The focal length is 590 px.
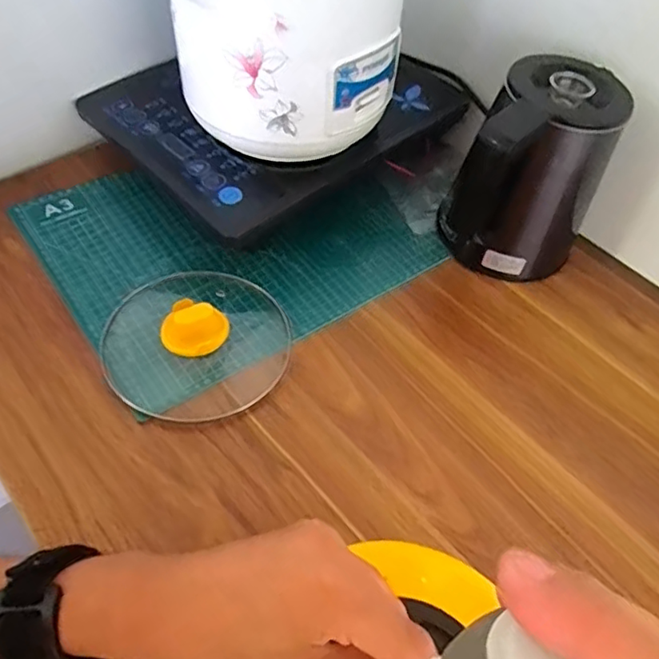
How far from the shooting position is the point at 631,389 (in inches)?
20.97

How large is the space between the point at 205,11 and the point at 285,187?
159mm

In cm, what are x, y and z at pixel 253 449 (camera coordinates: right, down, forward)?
(-6.0, 9.5, 46.7)

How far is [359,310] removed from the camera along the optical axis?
1.820ft

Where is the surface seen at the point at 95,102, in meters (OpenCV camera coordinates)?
(-0.260, -0.252, 0.654)

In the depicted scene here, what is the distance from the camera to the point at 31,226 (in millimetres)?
588

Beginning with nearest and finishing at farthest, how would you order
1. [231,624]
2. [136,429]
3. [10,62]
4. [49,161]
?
1. [231,624]
2. [136,429]
3. [10,62]
4. [49,161]

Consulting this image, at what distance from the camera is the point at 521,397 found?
0.518 metres

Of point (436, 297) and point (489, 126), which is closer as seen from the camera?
point (489, 126)

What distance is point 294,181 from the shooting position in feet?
1.844

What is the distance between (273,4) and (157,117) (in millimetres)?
226

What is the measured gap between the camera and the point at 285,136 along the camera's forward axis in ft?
1.728

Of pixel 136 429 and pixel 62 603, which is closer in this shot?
pixel 62 603

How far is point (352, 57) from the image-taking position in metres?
0.487

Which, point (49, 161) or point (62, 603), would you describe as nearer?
point (62, 603)

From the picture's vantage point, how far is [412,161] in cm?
66.4

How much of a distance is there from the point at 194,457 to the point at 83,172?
0.387 meters

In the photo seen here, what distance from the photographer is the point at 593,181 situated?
1.830 ft

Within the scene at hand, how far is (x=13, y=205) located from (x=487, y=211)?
18.59 inches

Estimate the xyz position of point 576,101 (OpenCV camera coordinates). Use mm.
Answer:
(218, -201, 521)

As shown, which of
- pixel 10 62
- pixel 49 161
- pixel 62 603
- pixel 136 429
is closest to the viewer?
pixel 62 603

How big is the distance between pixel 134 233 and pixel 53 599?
0.402 m

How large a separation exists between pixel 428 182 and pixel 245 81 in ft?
0.864
